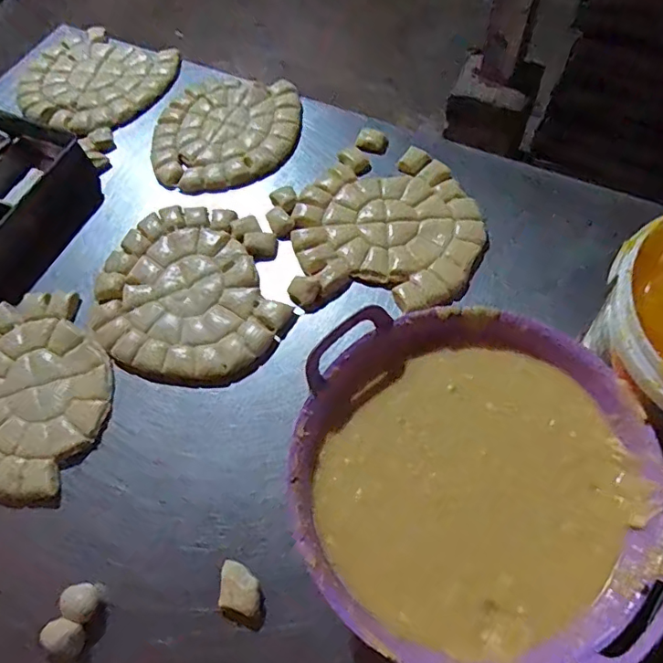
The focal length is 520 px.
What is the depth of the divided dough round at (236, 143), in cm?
77.6
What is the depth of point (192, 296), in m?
0.635
